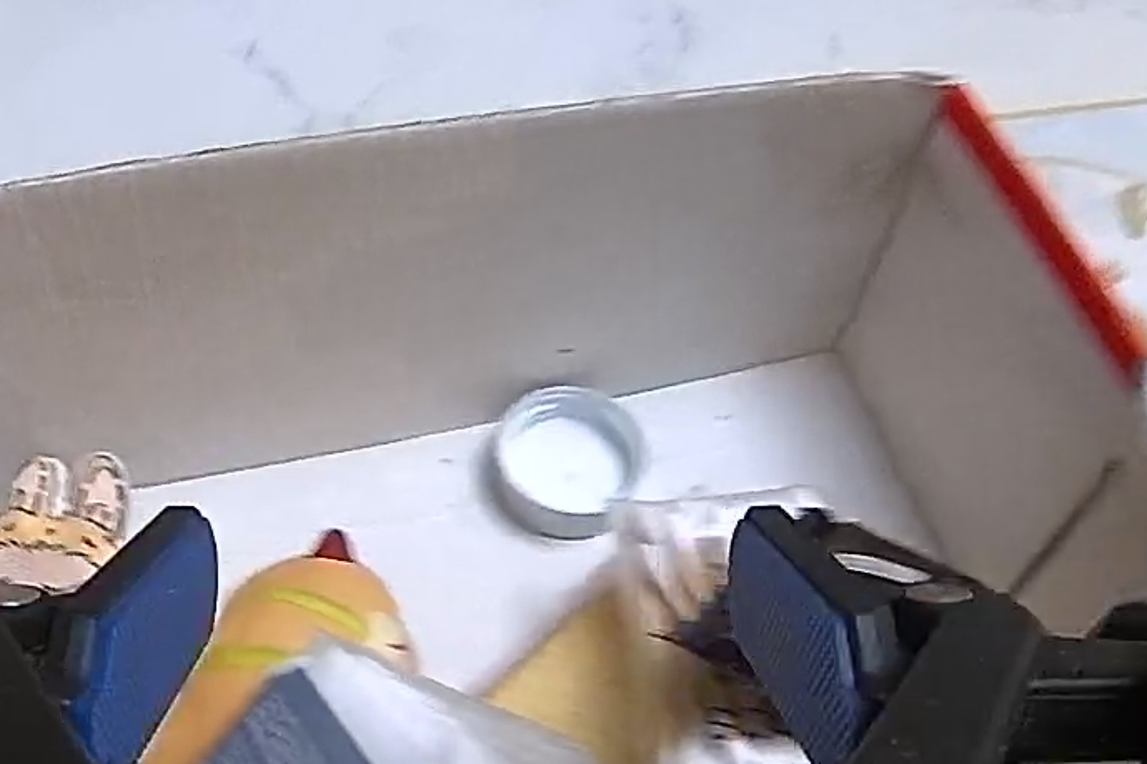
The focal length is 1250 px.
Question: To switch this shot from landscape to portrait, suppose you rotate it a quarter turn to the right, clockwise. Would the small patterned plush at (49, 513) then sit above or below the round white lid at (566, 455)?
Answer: above

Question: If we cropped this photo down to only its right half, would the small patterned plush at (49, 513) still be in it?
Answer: no

